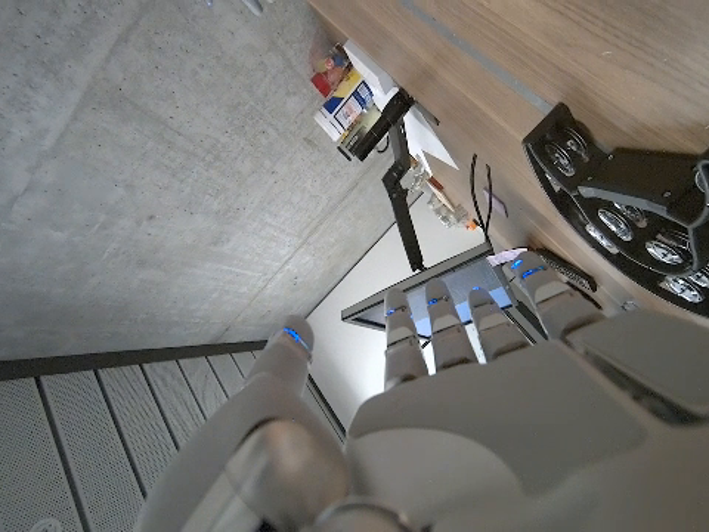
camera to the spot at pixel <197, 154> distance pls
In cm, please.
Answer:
Looks like 117.0 cm.
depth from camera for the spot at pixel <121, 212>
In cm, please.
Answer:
Looks like 114.5 cm.
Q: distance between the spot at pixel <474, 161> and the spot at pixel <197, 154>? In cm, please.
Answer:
It's about 93.8 cm.
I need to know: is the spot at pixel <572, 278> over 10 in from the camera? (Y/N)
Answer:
Y
